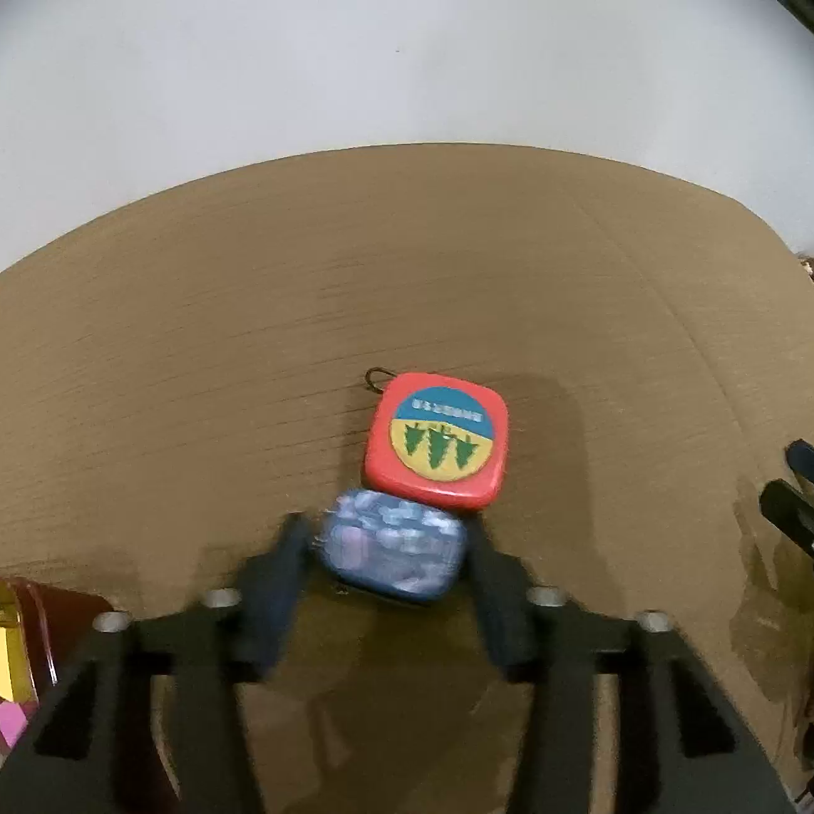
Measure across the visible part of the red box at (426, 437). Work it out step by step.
Actual size ~ 4.4 cm
Opposite edges: (372, 423), (506, 458)
Size in pixels = sqrt((506 - 372)**2 + (458 - 423)**2) = 138 px
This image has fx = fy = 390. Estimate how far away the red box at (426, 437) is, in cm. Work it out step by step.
Depth = focal length * actual size / size in pixels = 390 * 4.4 / 138 = 12.4 cm
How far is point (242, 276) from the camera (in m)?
0.19
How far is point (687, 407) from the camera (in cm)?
15.3
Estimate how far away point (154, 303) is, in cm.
18.0
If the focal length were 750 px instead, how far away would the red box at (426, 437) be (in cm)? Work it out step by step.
Depth = focal length * actual size / size in pixels = 750 * 4.4 / 138 = 23.9 cm
